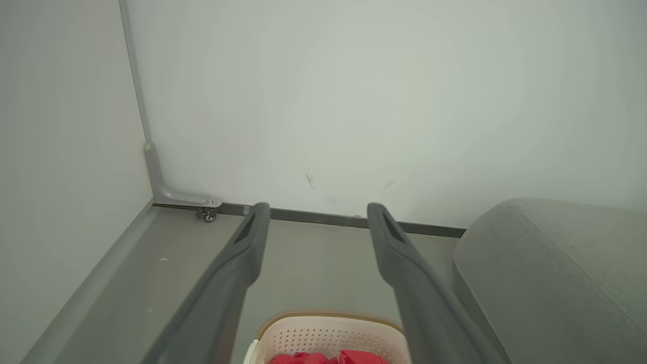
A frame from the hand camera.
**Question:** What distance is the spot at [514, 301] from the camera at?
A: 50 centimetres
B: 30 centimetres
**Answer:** A

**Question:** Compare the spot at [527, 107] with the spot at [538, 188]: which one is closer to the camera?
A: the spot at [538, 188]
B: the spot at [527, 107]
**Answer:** B

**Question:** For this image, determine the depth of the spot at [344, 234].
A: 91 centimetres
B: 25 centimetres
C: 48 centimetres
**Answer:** A

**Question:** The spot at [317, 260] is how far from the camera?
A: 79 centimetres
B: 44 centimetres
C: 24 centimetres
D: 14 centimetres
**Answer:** A

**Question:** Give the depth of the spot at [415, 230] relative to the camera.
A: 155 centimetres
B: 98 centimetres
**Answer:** B

